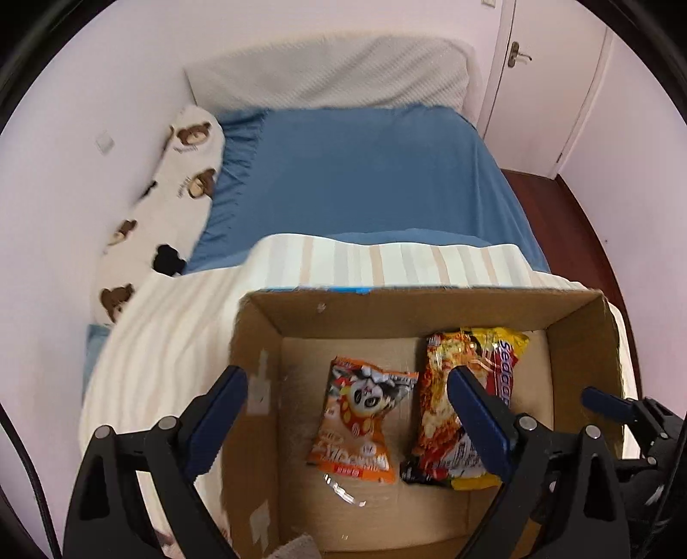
What depth does the camera see the surface at (318,372) at?
1) 25 centimeters
2) 16 centimeters
3) 10 centimeters
1
What depth does the camera see the blue sheet at (369,172) at?
1) 89 centimeters
2) 209 centimeters
3) 137 centimeters
1
What depth does the camera see the larger white pillow at (330,71) at?
1) 99 centimeters
2) 46 centimeters
3) 458 centimeters
4) 212 centimeters
1
What depth does the camera see the surface at (527,140) at?
1) 134 centimeters
2) 259 centimeters
1
What depth does the camera see the cardboard box at (386,312) at?
1) 20 centimeters
2) 36 centimeters
3) 66 centimeters
4) 120 centimeters
1
What depth does the camera see the striped blanket at (171,327) at?
1) 27 centimeters
2) 56 centimeters
1
Figure out the depth difference between the surface at (403,340) and the closer surface at (369,397)
1) 8 centimeters
2) 5 centimeters
2
Which one is more distant from the lens: the surface at (540,220) or the orange snack pack at (358,419)?
1) the surface at (540,220)
2) the orange snack pack at (358,419)
1
